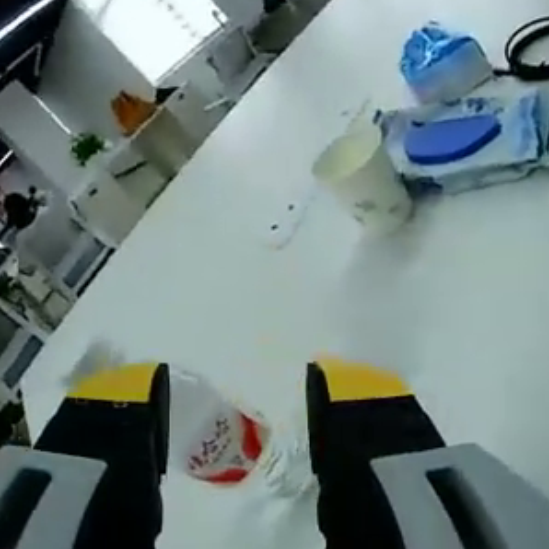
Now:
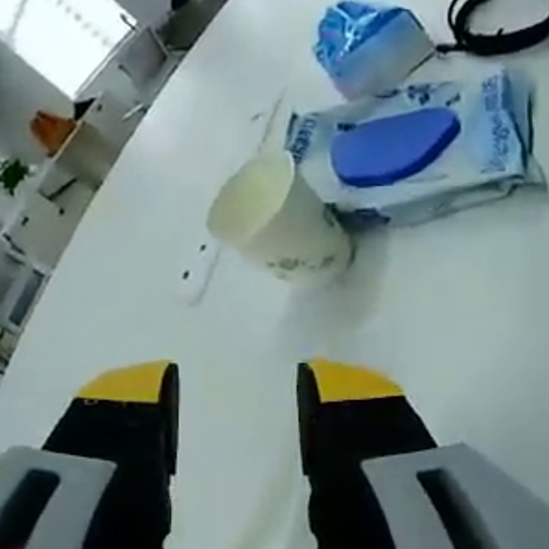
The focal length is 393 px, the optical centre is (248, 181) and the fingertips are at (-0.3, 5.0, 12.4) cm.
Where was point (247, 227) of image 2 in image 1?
[342, 171]
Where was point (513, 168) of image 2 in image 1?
[530, 155]
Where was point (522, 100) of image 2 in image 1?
[546, 113]
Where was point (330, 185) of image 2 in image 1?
[402, 161]
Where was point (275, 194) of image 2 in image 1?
[364, 155]
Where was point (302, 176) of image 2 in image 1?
[385, 147]
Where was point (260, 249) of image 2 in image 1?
[352, 188]
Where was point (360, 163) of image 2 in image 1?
[425, 147]
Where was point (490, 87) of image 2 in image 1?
[525, 102]
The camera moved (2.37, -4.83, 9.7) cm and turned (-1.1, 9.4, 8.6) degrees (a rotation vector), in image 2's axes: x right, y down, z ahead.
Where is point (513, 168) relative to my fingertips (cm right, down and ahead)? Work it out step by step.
In image 1: (530, 155)
Lens distortion: too large to triangulate
Depth ~ 18.7 cm
Right of the camera ~ 15.1 cm
Down from the camera ~ -0.7 cm
Offset = (right, down, depth) - fingertips = (15.1, -0.7, 18.7) - (-0.3, 5.0, 12.4) = (15.4, -5.7, 6.3) cm
Would closing now pinch that exact spot? no
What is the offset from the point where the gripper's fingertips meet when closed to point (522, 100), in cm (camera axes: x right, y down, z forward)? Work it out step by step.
In image 1: (546, 113)
Lens distortion: too large to triangulate
Depth ~ 21.4 cm
Right of the camera ~ 18.5 cm
Down from the camera ~ -5.5 cm
Offset = (right, down, depth) - fingertips = (18.5, -5.5, 21.4) - (-0.3, 5.0, 12.4) = (18.8, -10.5, 9.0) cm
Would closing now pinch that exact spot? no
